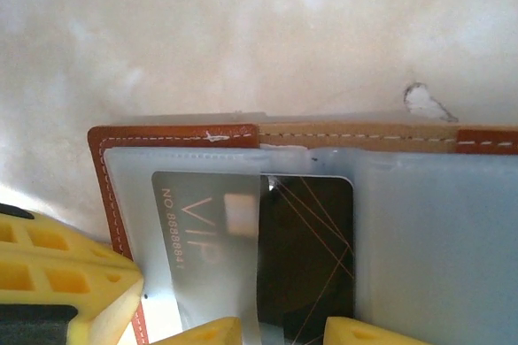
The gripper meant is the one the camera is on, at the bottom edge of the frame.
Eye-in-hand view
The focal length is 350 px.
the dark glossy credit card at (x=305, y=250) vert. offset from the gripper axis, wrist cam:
Up: 2.5 centimetres.
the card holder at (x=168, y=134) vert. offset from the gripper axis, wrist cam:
Up: 4.8 centimetres.
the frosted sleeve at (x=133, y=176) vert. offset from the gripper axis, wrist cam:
Up: 3.5 centimetres.
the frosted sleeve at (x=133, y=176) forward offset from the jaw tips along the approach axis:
2.5 centimetres.
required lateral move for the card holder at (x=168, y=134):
Left.
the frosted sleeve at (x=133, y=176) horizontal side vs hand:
Left.
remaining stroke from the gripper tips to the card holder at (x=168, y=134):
2.4 centimetres.
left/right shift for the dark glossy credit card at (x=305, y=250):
Right: 0.5 centimetres.
